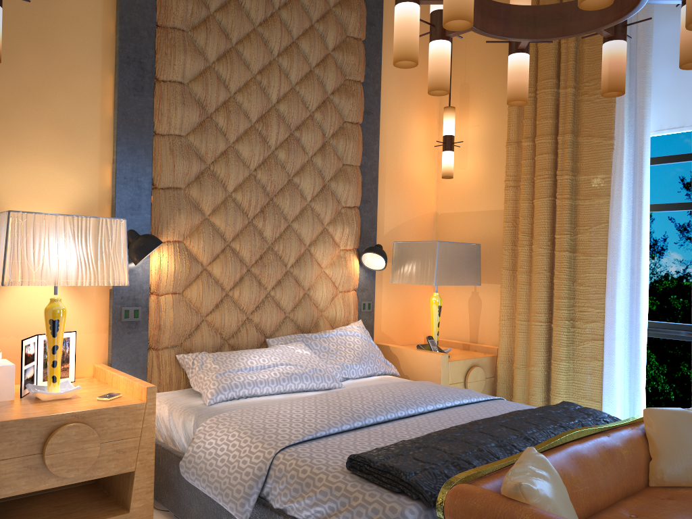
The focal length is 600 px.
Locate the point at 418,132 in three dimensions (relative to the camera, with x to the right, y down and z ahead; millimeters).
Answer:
(571, -1101, 4711)

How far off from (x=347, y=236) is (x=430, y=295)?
1092 mm

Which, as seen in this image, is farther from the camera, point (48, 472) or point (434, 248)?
point (434, 248)

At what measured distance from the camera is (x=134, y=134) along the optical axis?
3.19 meters

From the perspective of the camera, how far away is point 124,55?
10.3 ft

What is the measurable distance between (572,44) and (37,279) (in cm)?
334

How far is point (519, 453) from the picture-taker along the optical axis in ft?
6.83

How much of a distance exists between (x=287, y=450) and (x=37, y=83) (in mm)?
2146

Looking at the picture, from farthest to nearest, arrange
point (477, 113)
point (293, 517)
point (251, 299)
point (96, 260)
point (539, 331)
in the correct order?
point (477, 113) > point (539, 331) > point (251, 299) > point (96, 260) > point (293, 517)

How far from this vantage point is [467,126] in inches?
183

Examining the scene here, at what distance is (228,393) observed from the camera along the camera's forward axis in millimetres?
3029

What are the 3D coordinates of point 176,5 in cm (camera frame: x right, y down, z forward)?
(-93, -145, 327)

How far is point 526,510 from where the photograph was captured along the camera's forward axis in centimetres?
159

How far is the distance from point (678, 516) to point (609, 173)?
218 centimetres

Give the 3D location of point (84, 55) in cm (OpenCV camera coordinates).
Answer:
(-134, -111, 306)

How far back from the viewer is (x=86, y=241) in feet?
8.30

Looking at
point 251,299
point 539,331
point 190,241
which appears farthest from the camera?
point 539,331

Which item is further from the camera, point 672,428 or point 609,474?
point 672,428

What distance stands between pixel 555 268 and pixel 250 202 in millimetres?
1969

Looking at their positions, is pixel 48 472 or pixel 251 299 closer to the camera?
pixel 48 472

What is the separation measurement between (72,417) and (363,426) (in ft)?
3.93

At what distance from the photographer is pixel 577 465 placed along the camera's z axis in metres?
2.15

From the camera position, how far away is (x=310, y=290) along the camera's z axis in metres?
3.96
